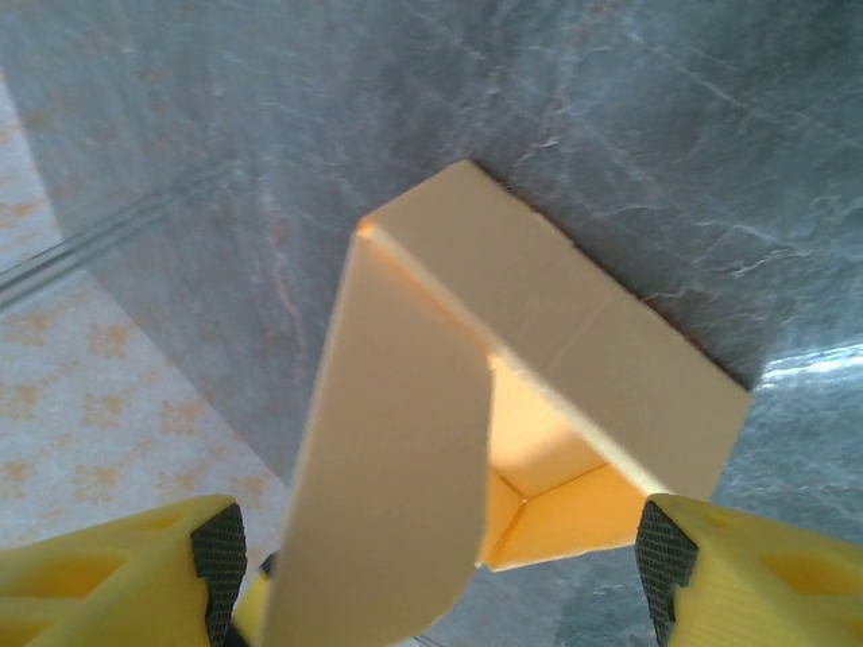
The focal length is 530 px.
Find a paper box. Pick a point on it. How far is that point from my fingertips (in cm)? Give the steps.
Where the fingertips would meet: pixel (439, 517), depth ≈ 9.3 cm
Paper box: pixel (504, 405), depth ≈ 20.8 cm
Ahead = object depth - fingertip depth = 20.8 - 9.3 = 11.5 cm
Right of the fingertips ≈ 2.6 cm
Down from the fingertips ≈ -0.1 cm
Total distance = sqrt(ahead^2 + right^2 + down^2) = sqrt(11.5^2 + 2.6^2 + (-0.1)^2) = 11.8 cm
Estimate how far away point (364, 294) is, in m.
0.12
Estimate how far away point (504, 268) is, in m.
0.13
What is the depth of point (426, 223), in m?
0.13
